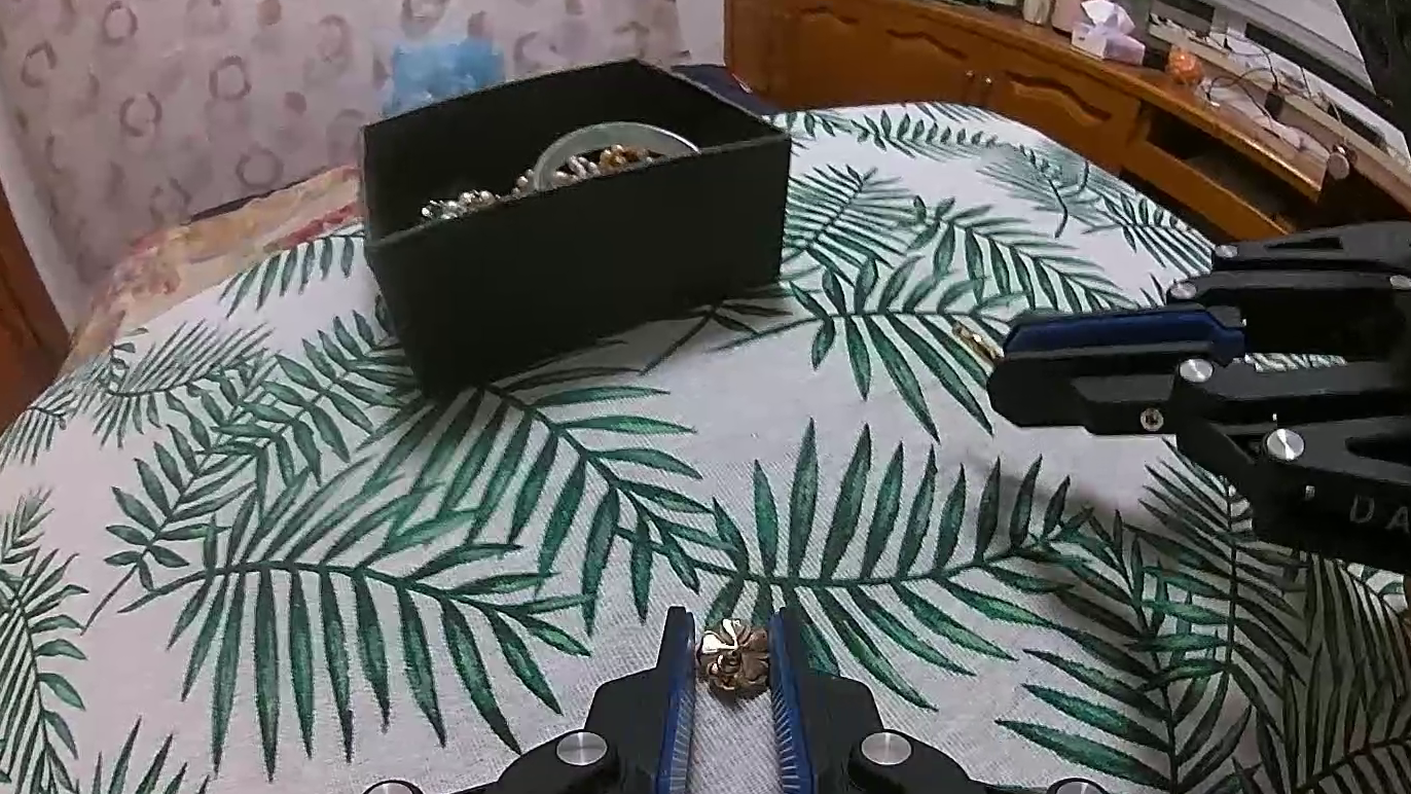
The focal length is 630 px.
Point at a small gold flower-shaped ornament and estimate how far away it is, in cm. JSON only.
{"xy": [731, 657], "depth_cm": 12.8}
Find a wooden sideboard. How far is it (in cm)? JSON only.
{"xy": [1043, 70], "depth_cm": 100.8}
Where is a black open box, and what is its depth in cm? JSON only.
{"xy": [581, 253], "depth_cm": 16.9}
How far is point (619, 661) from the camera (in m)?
0.130
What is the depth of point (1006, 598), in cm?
14.2
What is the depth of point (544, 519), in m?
0.153
